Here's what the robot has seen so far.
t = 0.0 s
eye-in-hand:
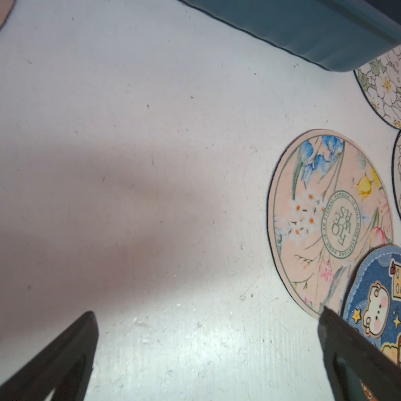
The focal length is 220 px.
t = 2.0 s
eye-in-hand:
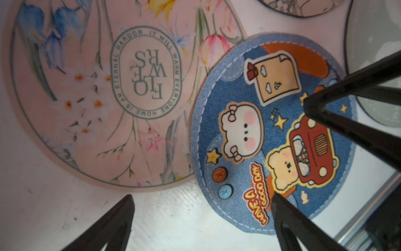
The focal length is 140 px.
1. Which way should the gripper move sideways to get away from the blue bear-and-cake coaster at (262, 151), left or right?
Left.
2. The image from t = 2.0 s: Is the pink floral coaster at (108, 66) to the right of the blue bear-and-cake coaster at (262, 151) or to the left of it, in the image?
Left.
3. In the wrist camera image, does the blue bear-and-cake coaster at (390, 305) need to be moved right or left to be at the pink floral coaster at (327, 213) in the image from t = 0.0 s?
Left.
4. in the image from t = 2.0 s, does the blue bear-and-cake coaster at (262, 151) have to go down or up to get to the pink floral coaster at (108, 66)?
Up.
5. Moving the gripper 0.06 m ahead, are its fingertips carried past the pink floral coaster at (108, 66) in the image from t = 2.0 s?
Yes.
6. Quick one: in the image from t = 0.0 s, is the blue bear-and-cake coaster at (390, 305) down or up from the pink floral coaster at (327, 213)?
Down.
